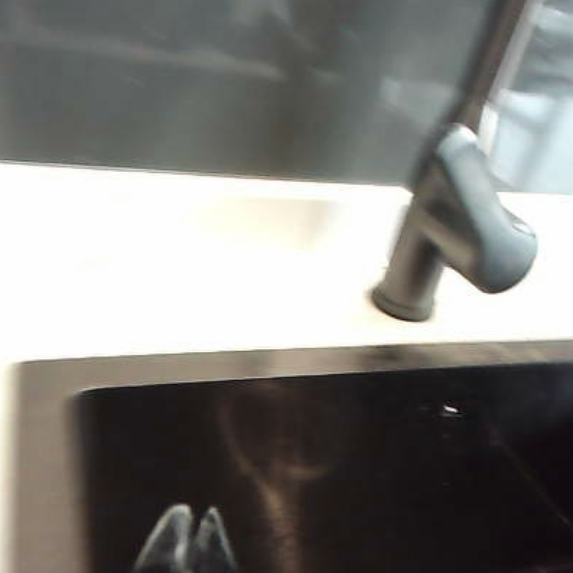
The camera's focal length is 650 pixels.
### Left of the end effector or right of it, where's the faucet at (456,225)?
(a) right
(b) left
a

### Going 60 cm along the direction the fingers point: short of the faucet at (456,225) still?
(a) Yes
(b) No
b

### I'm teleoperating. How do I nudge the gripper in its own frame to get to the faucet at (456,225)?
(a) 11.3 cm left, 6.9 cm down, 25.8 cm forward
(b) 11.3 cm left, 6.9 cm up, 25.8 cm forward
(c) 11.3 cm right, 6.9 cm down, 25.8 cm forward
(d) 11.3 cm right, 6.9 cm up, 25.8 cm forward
c

